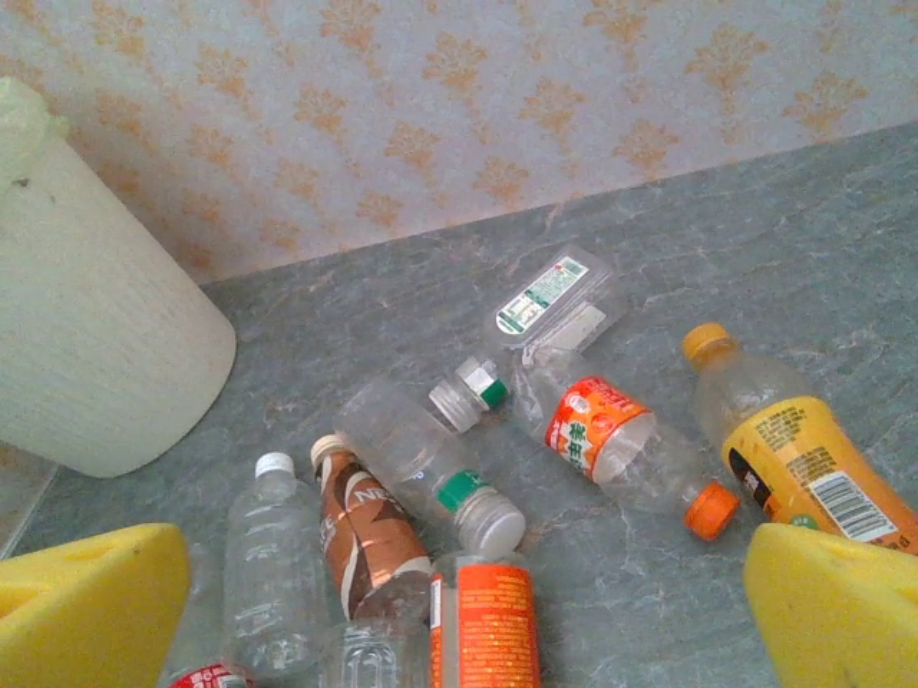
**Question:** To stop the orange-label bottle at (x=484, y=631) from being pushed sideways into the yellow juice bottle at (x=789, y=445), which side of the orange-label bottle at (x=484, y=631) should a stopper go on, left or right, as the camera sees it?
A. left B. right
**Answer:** B.

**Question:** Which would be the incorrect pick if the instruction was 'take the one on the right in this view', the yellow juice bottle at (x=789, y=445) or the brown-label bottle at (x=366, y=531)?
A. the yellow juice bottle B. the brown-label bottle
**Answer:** B.

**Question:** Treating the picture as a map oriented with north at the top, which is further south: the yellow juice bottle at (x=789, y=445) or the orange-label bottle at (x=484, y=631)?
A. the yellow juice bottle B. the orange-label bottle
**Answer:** B.

